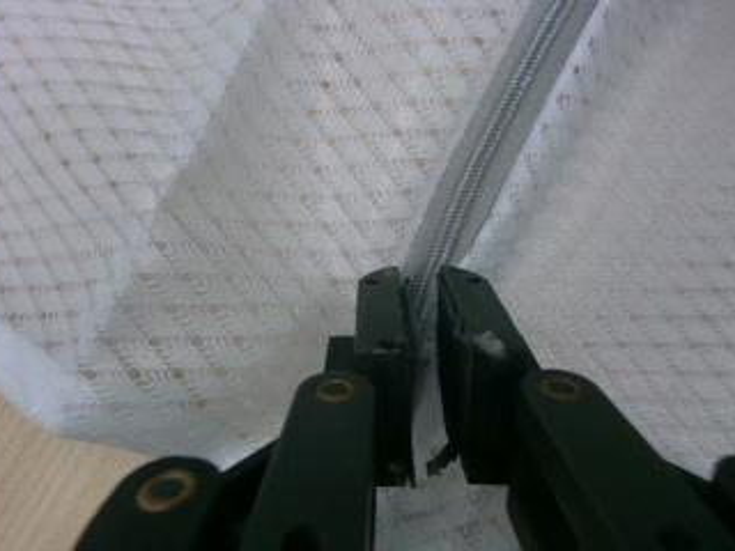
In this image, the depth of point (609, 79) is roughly 12.6 cm.
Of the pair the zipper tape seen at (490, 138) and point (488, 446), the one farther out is the zipper tape seen at (490, 138).
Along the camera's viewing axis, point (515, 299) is 10.5 cm out.
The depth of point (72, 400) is 11.0 cm.
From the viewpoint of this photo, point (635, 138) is 12.6 cm away.
